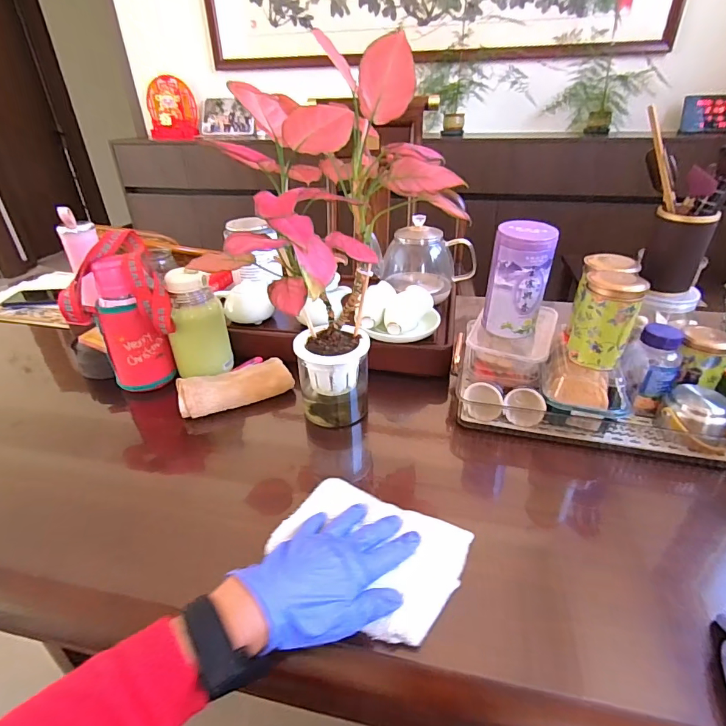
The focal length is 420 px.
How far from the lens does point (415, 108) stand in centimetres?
121.9

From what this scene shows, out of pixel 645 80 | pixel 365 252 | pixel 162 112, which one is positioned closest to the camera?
pixel 365 252

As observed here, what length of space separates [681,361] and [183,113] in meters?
2.665

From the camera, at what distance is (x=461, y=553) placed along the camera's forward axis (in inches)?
17.11

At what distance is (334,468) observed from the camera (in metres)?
0.664

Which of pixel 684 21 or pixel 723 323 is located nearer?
pixel 723 323

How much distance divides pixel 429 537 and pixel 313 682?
167 millimetres

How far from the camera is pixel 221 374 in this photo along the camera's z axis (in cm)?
70.6

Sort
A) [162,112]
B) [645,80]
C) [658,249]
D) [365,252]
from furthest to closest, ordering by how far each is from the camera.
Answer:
[162,112], [645,80], [658,249], [365,252]

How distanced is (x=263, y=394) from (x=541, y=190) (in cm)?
182.0

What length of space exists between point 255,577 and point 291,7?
8.336 feet

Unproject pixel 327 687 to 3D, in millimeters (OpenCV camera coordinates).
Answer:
(-30, 276, 360)

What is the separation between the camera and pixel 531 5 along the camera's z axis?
1827 mm

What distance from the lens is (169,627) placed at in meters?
0.298

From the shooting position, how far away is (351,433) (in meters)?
0.660

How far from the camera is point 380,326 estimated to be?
715mm

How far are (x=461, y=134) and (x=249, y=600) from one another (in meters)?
2.168

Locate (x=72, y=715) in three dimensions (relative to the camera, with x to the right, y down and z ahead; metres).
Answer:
(-0.167, 0.203, 0.243)

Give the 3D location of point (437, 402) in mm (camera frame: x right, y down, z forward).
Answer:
(134, 71, 767)

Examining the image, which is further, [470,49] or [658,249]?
[470,49]

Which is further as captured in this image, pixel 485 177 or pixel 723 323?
pixel 485 177

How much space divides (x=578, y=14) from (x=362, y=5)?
3.117 feet

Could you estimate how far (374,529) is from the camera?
434 millimetres
